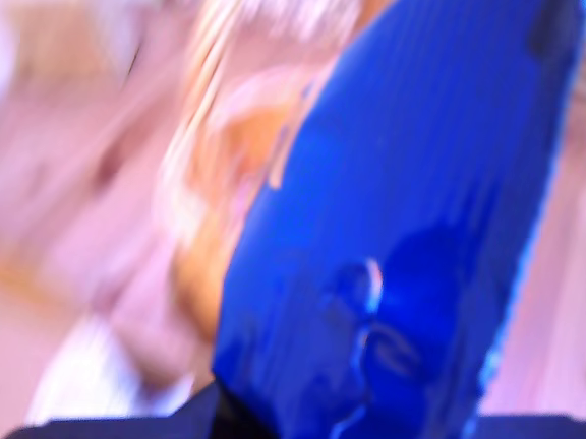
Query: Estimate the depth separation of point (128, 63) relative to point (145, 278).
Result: 17.8 cm.
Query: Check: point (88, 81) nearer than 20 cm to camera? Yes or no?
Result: No.
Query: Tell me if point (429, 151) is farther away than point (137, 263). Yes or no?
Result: No.
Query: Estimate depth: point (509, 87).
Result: 6.4 cm.
